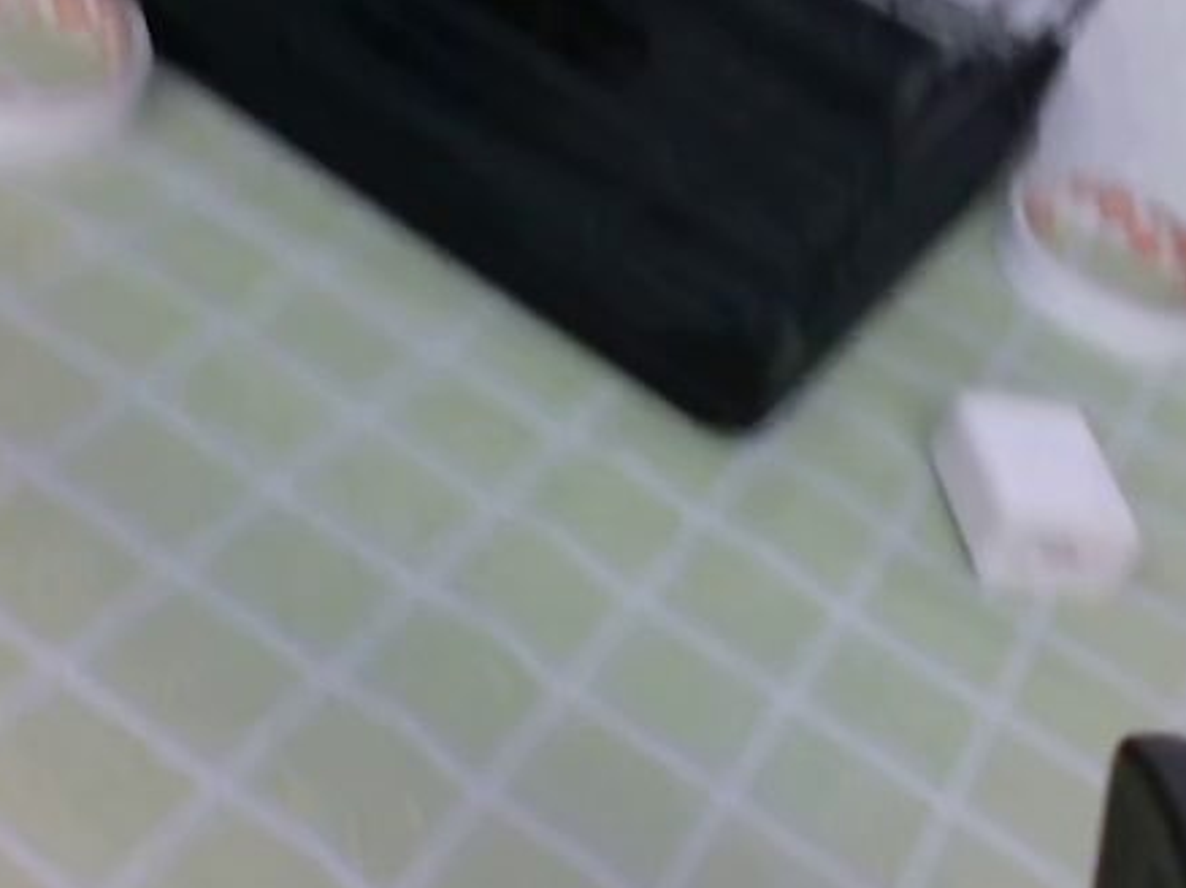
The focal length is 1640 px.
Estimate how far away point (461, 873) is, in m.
0.375
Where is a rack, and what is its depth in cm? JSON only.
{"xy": [691, 115], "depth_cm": 59.2}
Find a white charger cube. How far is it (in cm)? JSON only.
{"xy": [1027, 480], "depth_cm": 49.3}
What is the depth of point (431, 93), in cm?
54.4
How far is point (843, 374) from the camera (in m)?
0.545
